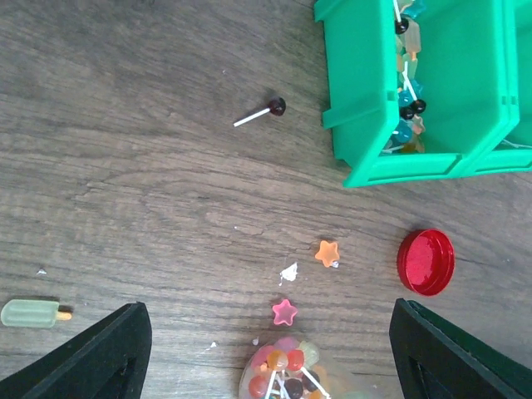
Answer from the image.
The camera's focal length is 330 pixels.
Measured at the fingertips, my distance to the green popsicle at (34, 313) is 177mm.
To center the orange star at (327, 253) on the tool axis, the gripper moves 48mm to the right and 82mm down.
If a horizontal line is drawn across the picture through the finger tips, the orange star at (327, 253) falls above it.
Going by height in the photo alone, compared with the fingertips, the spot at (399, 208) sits higher.
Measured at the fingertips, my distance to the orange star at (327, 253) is 184mm.
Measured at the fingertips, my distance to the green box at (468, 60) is 281mm.
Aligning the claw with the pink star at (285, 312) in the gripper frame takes 12mm to the right and 116mm down.
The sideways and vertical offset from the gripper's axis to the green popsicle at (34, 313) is 143mm to the left and 71mm down.
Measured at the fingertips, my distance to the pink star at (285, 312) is 172mm.
